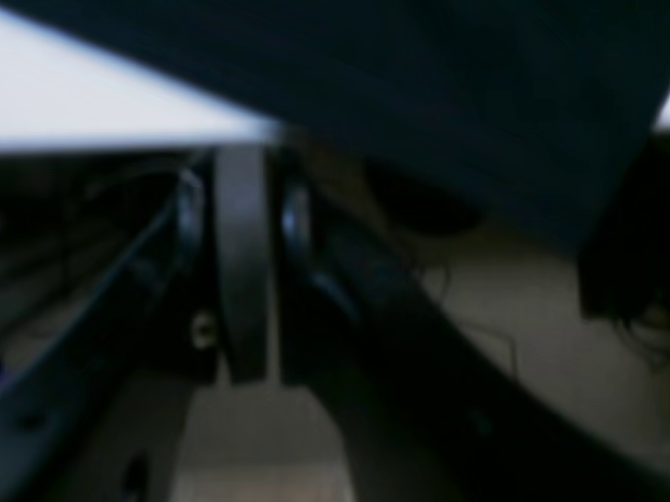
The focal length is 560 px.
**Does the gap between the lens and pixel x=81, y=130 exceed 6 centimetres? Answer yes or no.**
Yes

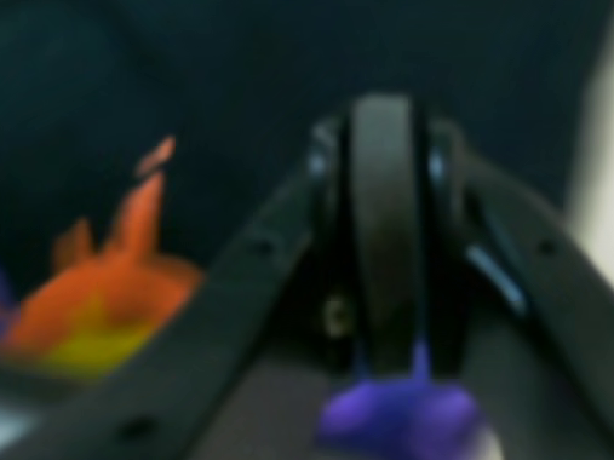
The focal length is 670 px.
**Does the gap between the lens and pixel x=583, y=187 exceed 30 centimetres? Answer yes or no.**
No

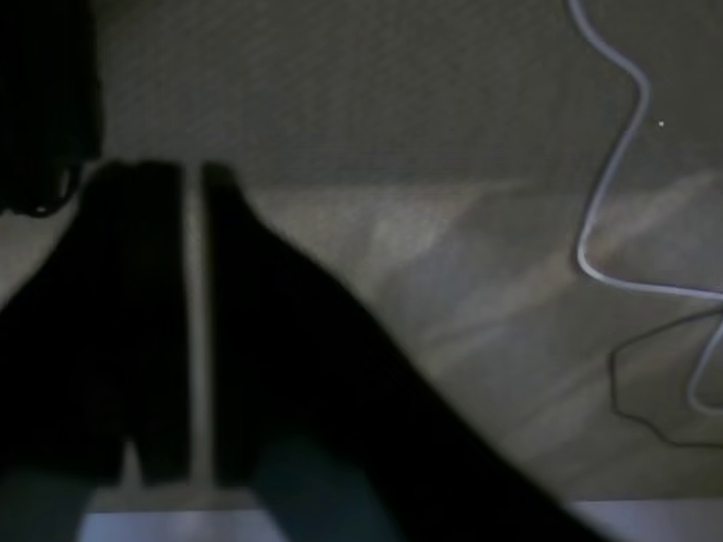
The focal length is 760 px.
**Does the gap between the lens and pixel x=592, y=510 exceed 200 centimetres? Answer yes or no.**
No

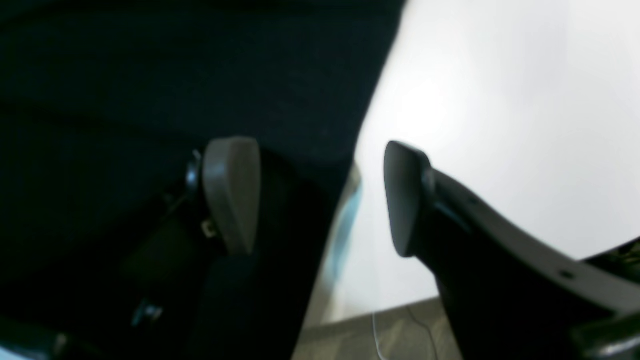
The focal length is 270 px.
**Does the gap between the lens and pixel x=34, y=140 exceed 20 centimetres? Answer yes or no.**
No

